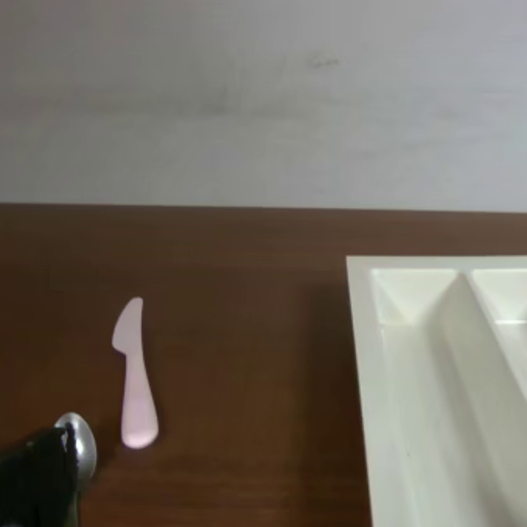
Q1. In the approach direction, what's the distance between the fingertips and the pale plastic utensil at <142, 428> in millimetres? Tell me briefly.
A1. Roughly 164 millimeters.

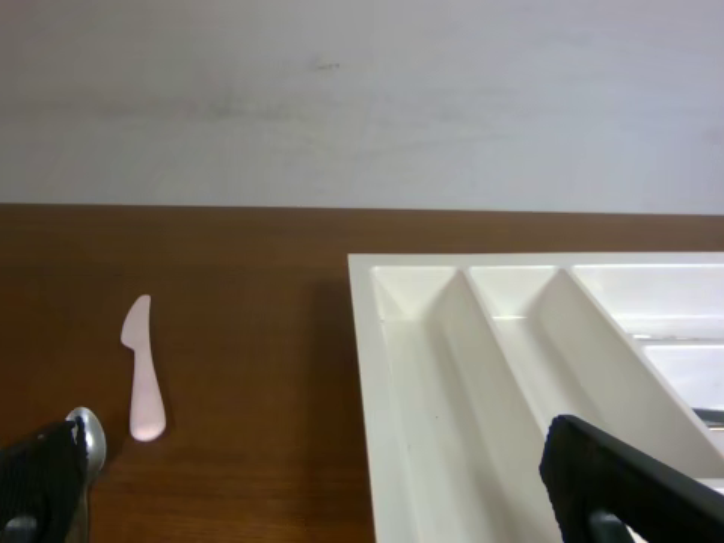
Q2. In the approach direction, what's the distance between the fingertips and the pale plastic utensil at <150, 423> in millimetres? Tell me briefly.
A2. Roughly 163 millimeters.

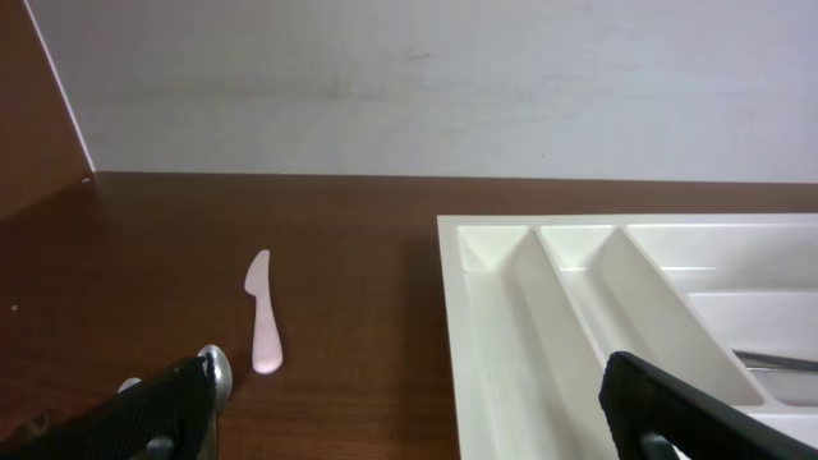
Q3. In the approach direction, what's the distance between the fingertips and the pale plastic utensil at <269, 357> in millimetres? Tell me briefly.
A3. Roughly 164 millimeters.

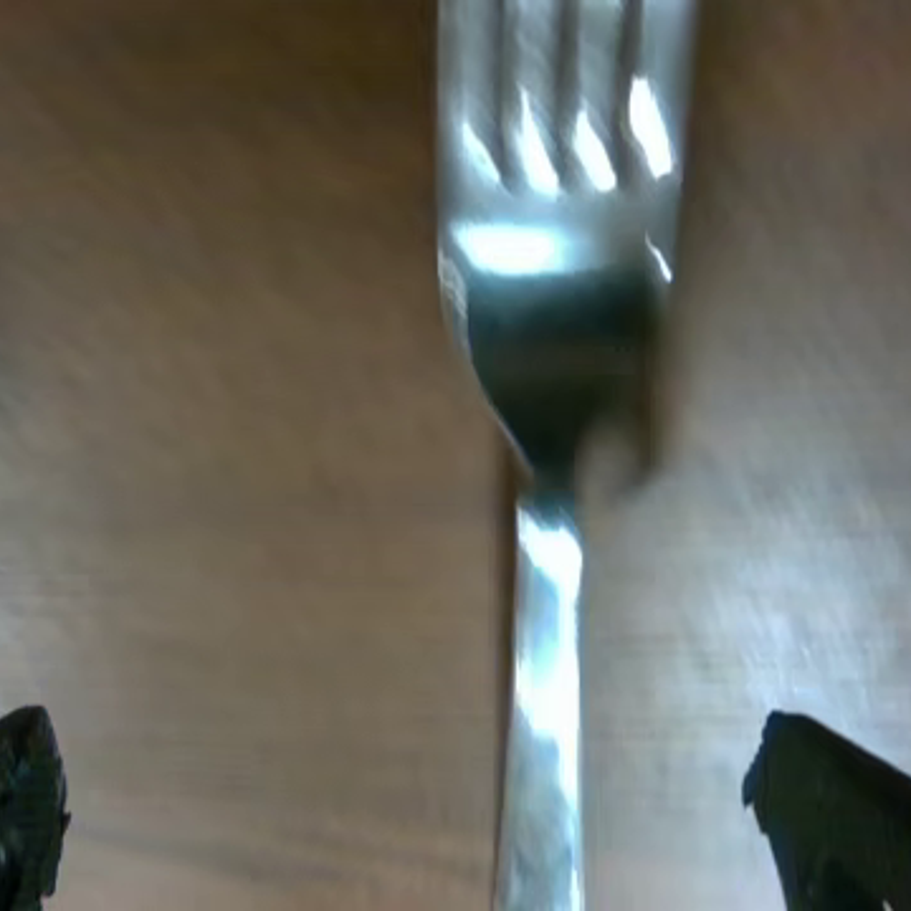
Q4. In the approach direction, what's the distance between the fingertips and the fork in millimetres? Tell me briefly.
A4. Roughly 32 millimeters.

